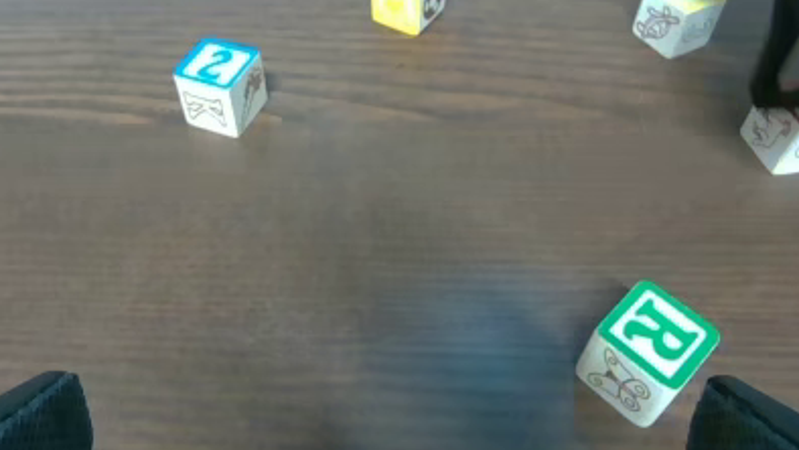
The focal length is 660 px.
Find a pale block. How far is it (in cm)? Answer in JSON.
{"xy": [220, 76], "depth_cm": 28.6}
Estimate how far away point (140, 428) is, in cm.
21.6
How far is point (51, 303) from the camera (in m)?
0.247
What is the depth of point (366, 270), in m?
0.258
